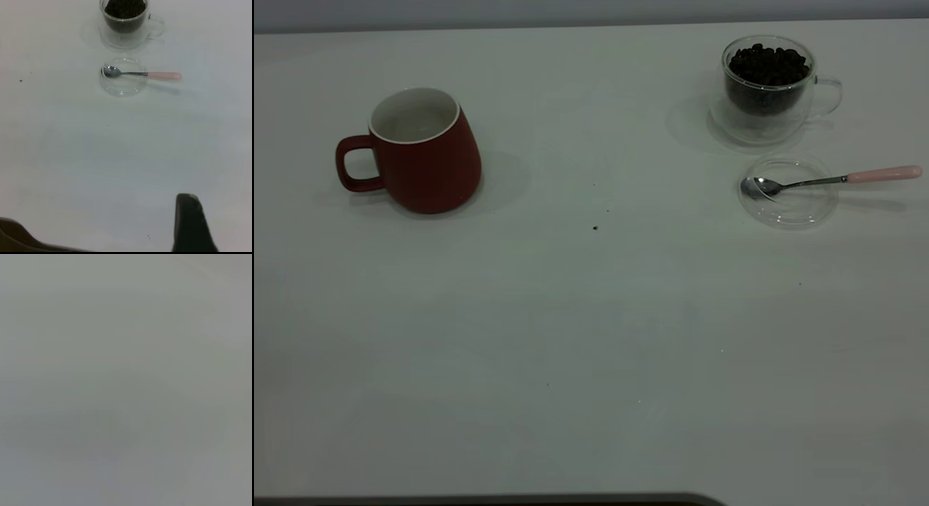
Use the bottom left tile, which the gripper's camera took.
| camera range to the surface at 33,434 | 0.494 meters |
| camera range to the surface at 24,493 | 0.476 meters |
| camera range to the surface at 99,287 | 0.549 meters |
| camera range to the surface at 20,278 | 0.548 meters |
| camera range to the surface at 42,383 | 0.511 meters |
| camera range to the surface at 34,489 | 0.478 meters |
